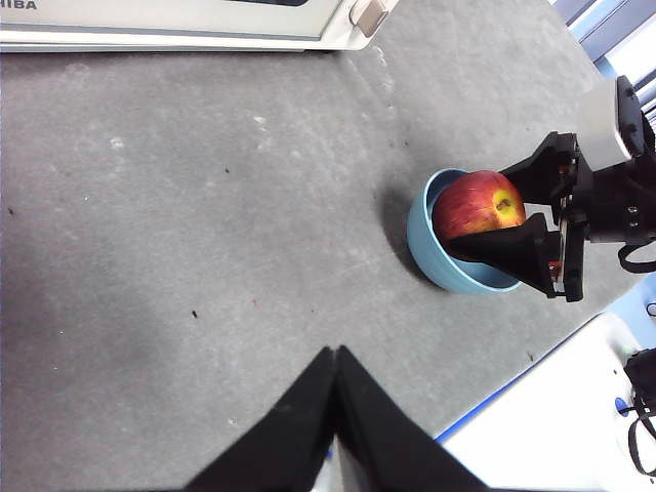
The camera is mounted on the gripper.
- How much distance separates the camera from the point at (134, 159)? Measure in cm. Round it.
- 34 centimetres
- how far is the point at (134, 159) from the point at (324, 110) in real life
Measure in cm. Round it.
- 20 centimetres
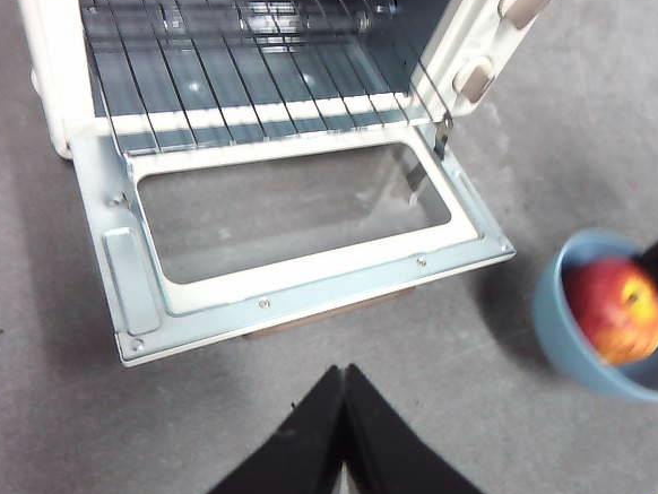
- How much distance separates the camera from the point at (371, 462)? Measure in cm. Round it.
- 8 centimetres
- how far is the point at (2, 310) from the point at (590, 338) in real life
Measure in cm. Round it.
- 40 centimetres
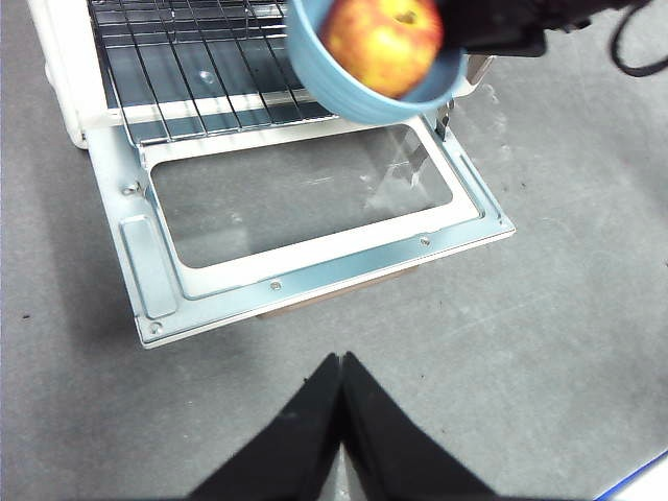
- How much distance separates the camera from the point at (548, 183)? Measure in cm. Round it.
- 50 centimetres
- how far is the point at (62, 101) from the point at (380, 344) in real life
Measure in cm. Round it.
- 27 centimetres
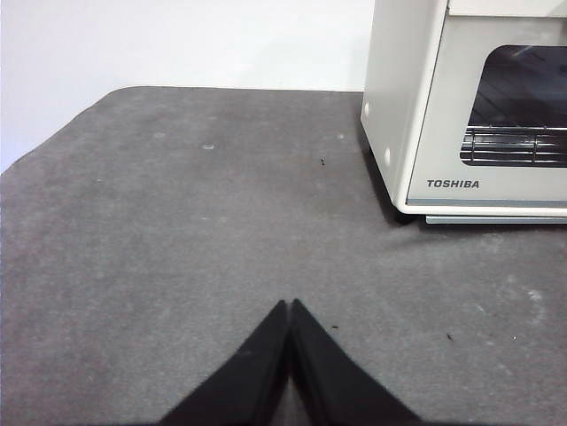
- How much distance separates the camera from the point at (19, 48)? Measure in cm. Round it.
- 65 centimetres
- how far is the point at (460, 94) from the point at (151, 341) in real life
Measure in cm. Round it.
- 27 centimetres
